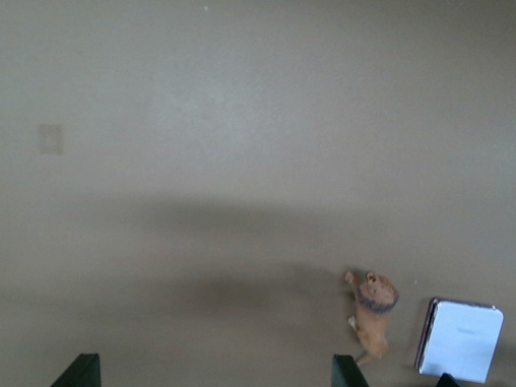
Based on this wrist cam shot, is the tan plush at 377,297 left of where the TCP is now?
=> no
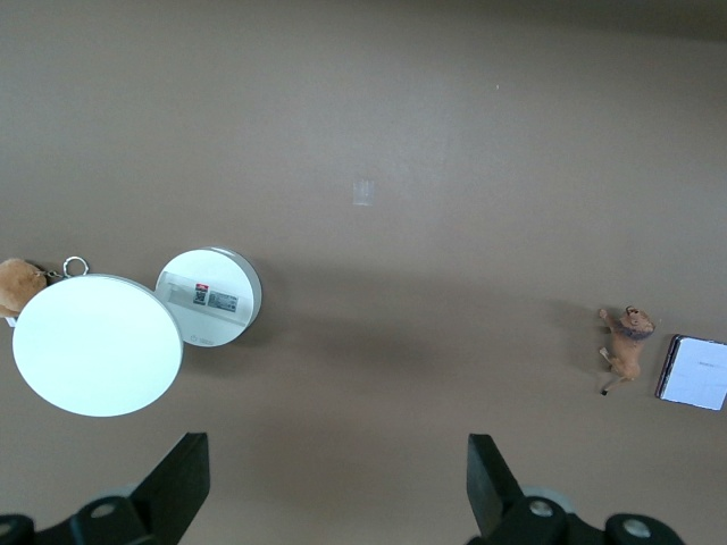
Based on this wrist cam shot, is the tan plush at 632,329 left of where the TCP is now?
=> no
